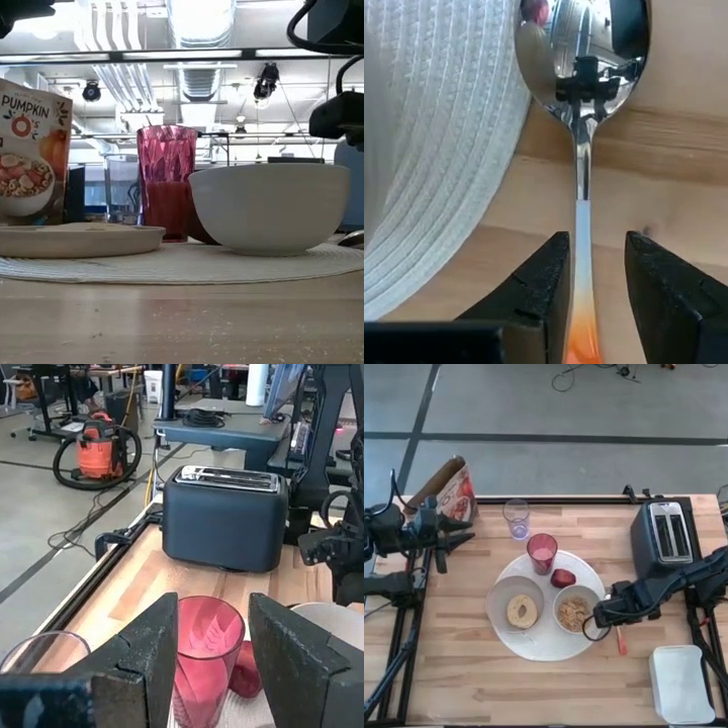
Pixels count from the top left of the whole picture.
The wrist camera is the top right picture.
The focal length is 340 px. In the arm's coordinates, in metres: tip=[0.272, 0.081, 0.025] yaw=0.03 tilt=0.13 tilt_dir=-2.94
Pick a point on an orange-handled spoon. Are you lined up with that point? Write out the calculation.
Orange-handled spoon: at (581, 161)
Going straight down, the gripper lands at: (616, 218)
Gap right in the picture ≈ -0.012 m
Gap up in the picture ≈ 0.024 m
Picture right, in the arm's axes = (cos(yaw), sin(yaw)) = (cos(0.03), sin(0.03)) = (1.000, 0.030)
Picture up, in the arm's axes = (-sin(yaw), cos(yaw)) = (-0.030, 1.000)
Move = gap right · picture right + gap up · picture up = -0.012 · (1.000, 0.030) + 0.024 · (-0.030, 1.000) = (-0.013, 0.024) m
New position = tip + move = (0.272, 0.081) + (-0.013, 0.024) = (0.259, 0.105) m
Length of the move = √((-0.013)² + 0.024²) = 0.027 m
Lined up (within 0.02 m)? 0.027 ≥ 0.02, so no
